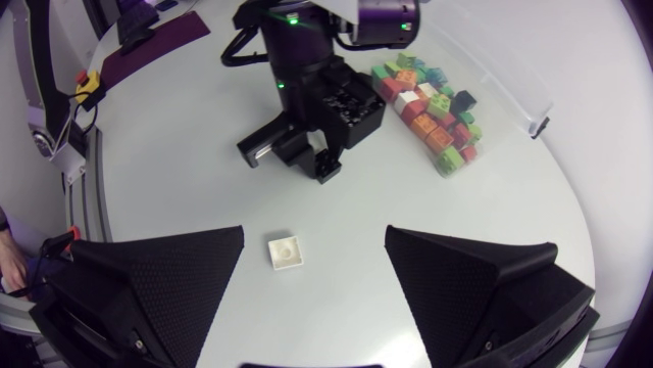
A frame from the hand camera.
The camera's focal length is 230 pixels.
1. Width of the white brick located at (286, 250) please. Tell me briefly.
The white brick located at (286, 250) measures 32 mm across.
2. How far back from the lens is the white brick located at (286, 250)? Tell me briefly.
The white brick located at (286, 250) appears at a camera distance of 236 mm.
